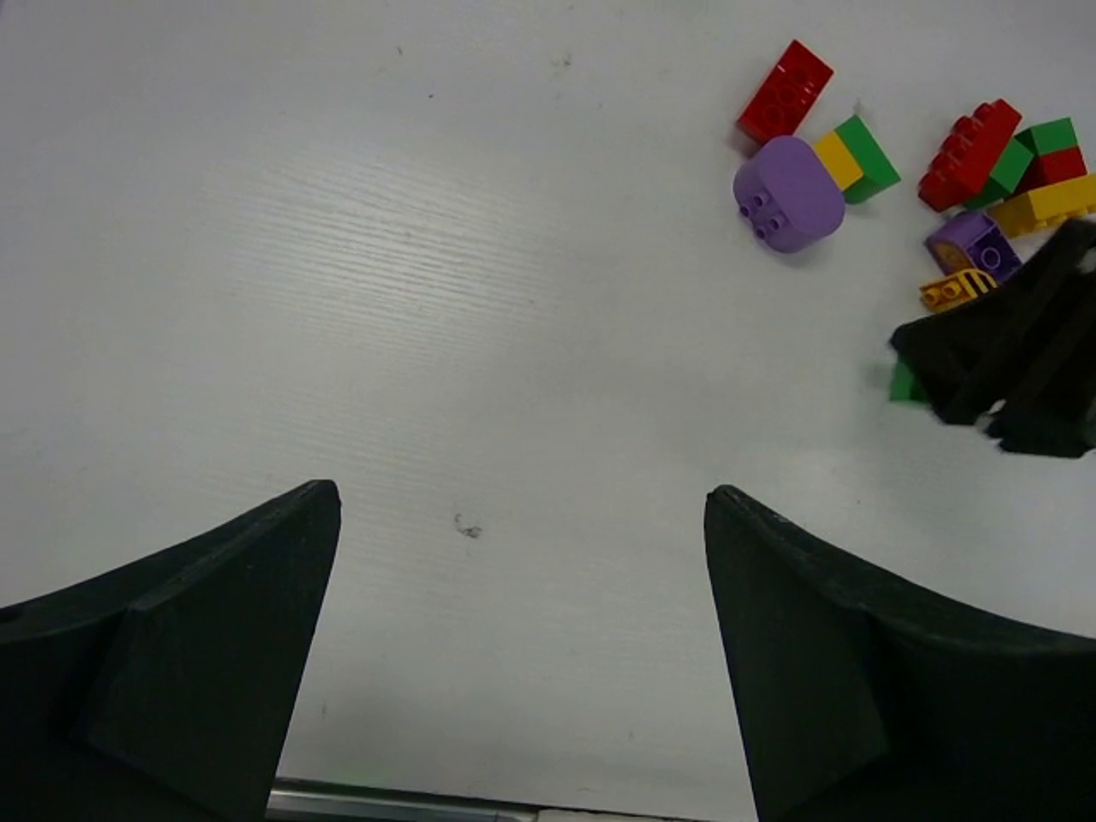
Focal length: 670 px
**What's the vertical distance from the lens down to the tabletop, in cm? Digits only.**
36.3

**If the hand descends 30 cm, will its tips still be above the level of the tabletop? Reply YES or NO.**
NO.

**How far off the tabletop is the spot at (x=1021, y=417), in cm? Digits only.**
12.6

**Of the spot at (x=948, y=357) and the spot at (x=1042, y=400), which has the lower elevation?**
spot at (x=948, y=357)

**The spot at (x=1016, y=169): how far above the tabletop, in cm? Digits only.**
3.0

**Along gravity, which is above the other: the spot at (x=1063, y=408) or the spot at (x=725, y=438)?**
spot at (x=1063, y=408)

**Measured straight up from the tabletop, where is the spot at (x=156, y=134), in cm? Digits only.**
0.0

